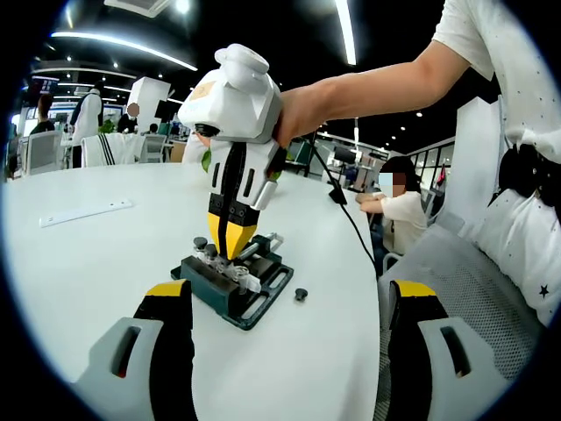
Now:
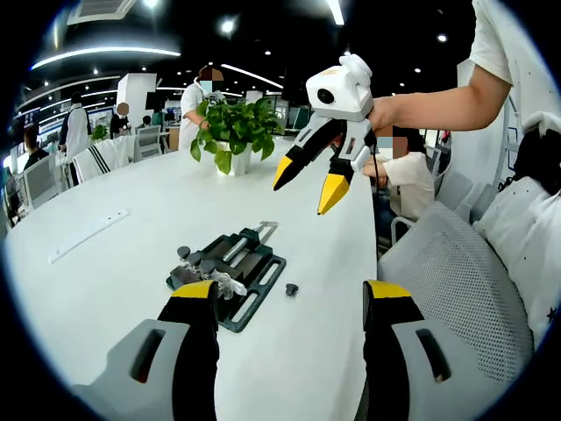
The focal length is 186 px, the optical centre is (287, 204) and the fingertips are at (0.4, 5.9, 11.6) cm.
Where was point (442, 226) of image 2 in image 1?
[438, 245]
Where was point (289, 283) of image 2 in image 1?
[300, 288]
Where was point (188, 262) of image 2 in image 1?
[204, 252]
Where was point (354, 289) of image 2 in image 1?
[359, 300]
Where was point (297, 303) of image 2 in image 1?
[306, 308]
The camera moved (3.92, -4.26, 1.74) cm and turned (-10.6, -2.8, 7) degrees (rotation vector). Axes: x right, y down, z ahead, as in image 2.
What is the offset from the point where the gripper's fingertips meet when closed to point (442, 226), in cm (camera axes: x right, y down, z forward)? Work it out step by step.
In image 1: (438, 245)
Lens distortion: large, but it mostly cancels out here
With the camera's turn undone = (438, 245) rotated by (10.6, 2.8, -7) degrees = (453, 191)
Parallax in y = 191 − 226 = -35 px
Pixels from centre = 191 − 204 = -13 px
Depth = (focal length × move down − pixels from centre × move ahead) / parallax = (186 × (-4.26) − (-13) × 1.74) / (-35) = (-792.36 − (-22.62)) / (-35) = -769.74 / (-35) = 22.0 cm
Right of the camera ≈ 24.7 cm
Down from the camera ≈ 3.6 cm
Offset = (right, down, depth) − fingertips = (24.7, 3.6, 22.0) − (0.4, 5.9, 11.6) = (24.3, -2.3, 10.4) cm
Between the fingers? no
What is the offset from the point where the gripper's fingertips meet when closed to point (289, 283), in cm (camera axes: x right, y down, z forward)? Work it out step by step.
In image 1: (300, 288)
Lens distortion: small
With the camera's turn undone = (300, 288) rotated by (10.6, 2.8, -7) degrees = (316, 247)
Parallax in y = 247 − 283 = -36 px
Pixels from centre = 247 − 204 = 43 px
Depth = (focal length × move down − pixels from centre × move ahead) / parallax = (186 × (-4.26) − 43 × 1.74) / (-36) = (-792.36 − 74.82) / (-36) = -867.18 / (-36) = 24.1 cm
Right of the camera ≈ 0.3 cm
Down from the camera ≈ 11.0 cm
Offset = (right, down, depth) − fingertips = (0.3, 11.0, 24.1) − (0.4, 5.9, 11.6) = (-0.1, 5.1, 12.5) cm
Between the fingers? no
